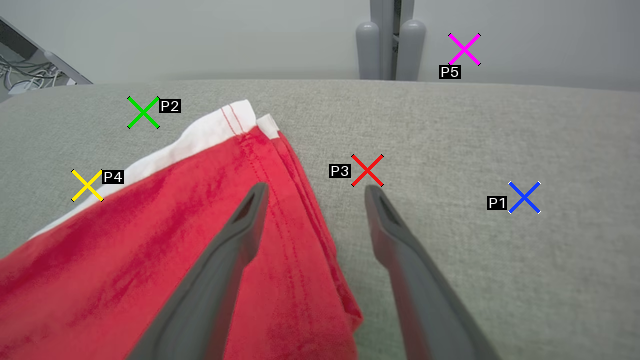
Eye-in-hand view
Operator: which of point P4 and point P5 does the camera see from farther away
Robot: Point P5
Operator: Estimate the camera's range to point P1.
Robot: 13.0 centimeters
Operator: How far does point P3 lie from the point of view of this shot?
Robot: 15.5 centimeters
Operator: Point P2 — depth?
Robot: 23.7 centimeters
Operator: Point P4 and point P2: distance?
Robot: 8.5 centimeters
